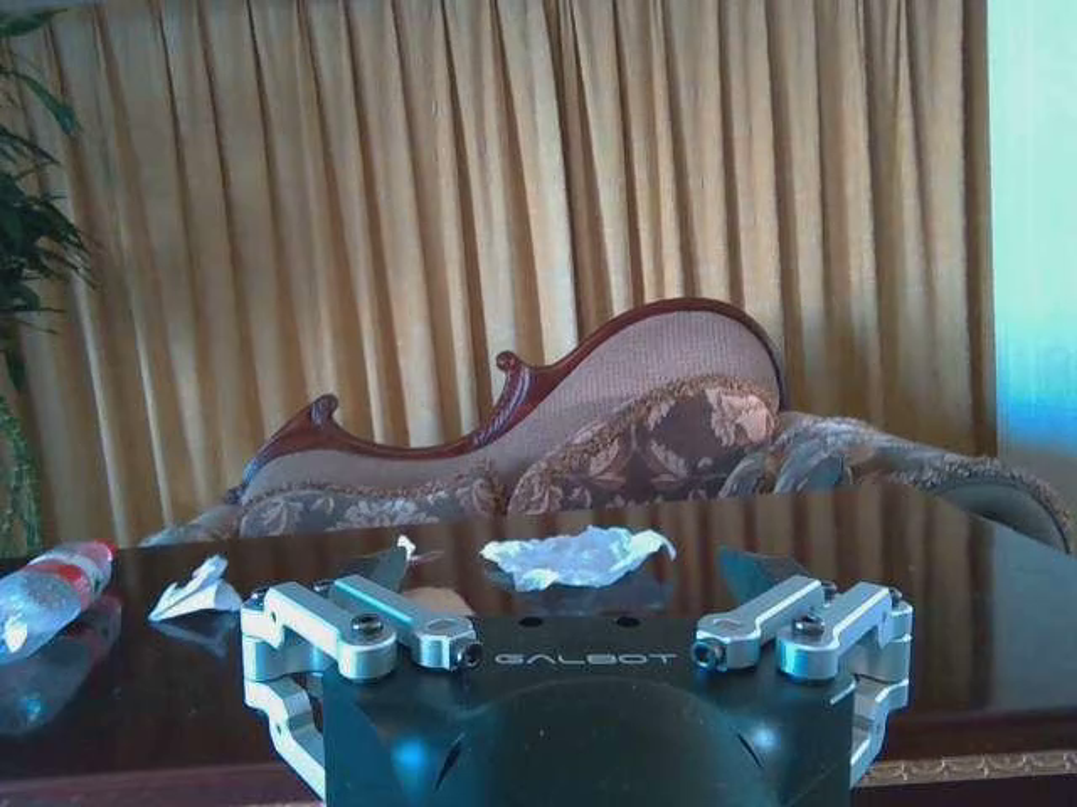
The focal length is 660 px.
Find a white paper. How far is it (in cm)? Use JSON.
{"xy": [593, 559], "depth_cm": 60.0}
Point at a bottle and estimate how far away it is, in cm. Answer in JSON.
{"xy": [42, 596], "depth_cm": 54.3}
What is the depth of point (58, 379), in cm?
251.9
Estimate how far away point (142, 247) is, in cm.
247.2
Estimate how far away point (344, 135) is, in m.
2.42
